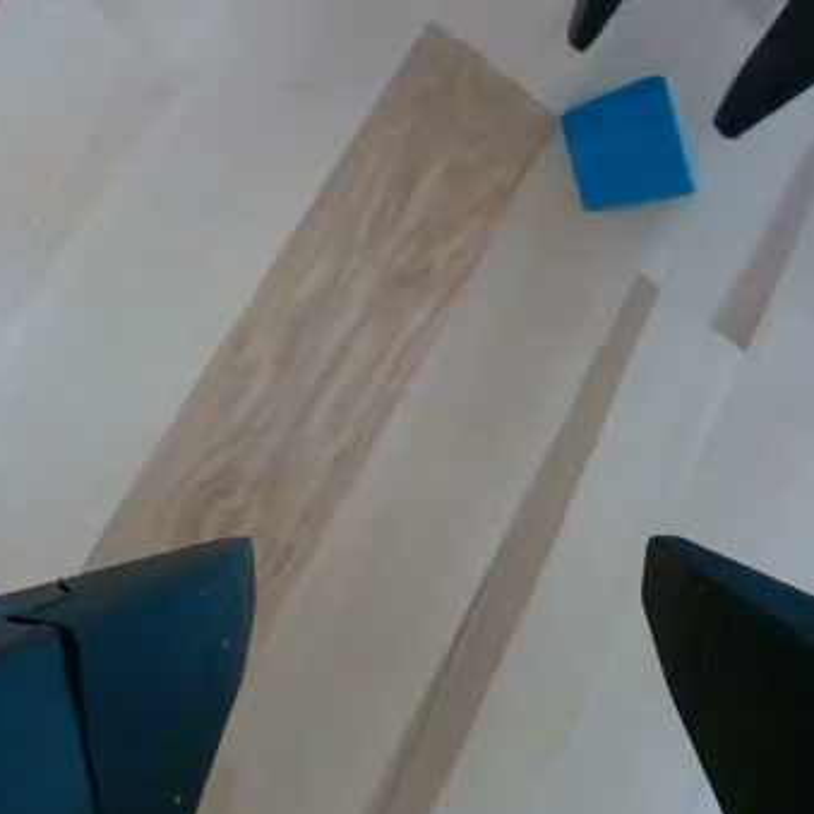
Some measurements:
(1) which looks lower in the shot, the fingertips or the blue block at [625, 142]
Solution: the fingertips
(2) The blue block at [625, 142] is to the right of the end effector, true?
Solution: yes
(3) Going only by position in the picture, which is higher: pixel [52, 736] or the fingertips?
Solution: the fingertips
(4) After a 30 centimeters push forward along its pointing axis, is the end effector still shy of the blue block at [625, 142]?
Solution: no
